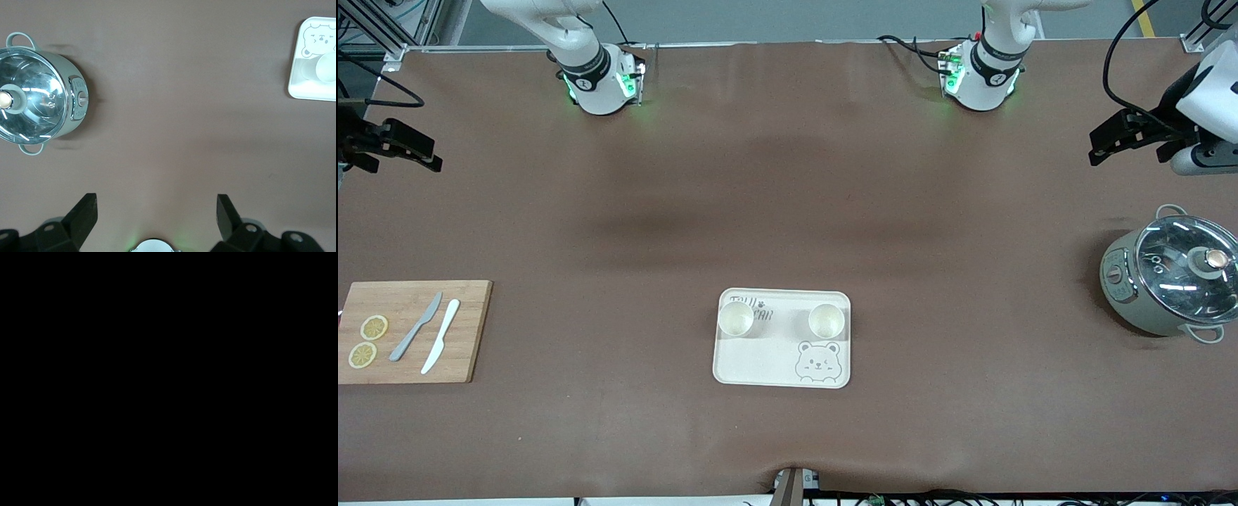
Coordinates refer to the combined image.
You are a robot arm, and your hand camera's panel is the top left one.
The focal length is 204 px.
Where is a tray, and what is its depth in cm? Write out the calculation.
Pixel: (309, 89)
Edge pixels: (311, 17), (311, 99)
Span in pixels = 99 - 17 = 82 px
True span ≈ 22.5 cm
Depth = focal length · true span / span in pixels = 204 · 22.5 / 82 = 56.0 cm
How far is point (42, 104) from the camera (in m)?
0.543
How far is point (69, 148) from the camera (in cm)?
66.7
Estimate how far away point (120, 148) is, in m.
0.661
